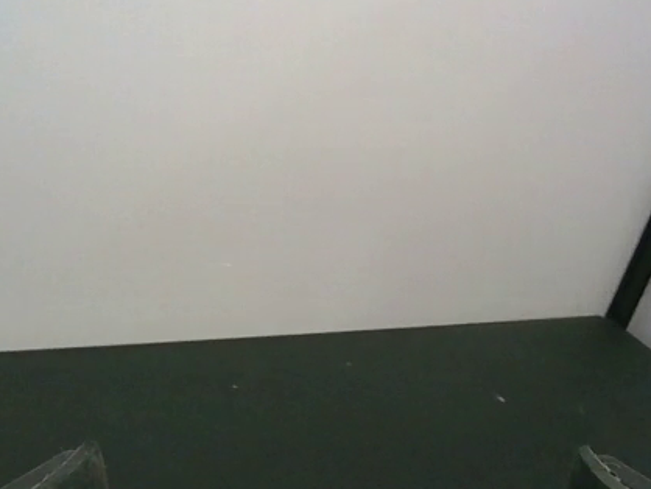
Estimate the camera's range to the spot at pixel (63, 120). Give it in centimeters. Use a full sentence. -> From where the picture was taken, the spot at pixel (63, 120) is about 55.9 centimeters away.
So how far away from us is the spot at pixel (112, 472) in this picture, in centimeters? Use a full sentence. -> In this image, the depth of the spot at pixel (112, 472) is roughly 49.2 centimeters.
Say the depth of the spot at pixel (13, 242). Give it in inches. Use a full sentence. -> Looking through the camera, the spot at pixel (13, 242) is about 23.3 inches away.
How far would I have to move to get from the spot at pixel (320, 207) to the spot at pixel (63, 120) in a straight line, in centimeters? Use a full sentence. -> The actual distance between the spot at pixel (320, 207) and the spot at pixel (63, 120) is close to 27.7 centimeters.
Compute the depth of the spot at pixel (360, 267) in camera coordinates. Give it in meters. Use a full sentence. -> The spot at pixel (360, 267) has a depth from the camera of 0.752 meters.
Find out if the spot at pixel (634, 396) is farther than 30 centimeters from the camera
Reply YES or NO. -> YES
